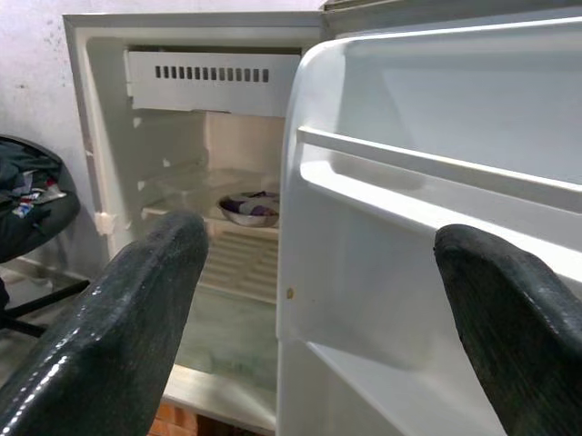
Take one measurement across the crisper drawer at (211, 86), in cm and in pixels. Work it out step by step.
True size ≈ 9.2 cm
Edge pixels: (211, 109), (213, 52)
Size in the image = √((213 - 211)² + (109 - 52)²) = 57 px
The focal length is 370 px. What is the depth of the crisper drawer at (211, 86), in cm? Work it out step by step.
Distance = focal length · true size / size in the image = 370 · 9.2 / 57 = 59.7 cm
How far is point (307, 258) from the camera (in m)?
0.437
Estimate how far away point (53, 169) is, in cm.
124.4
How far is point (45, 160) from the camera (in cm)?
124.6
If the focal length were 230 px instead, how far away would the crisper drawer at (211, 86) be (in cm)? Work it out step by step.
Distance = focal length · true size / size in the image = 230 · 9.2 / 57 = 37.1 cm
